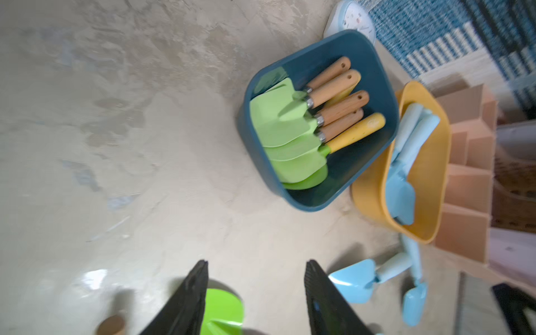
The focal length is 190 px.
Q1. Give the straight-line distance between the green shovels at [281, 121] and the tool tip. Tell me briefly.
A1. About 0.199 m.

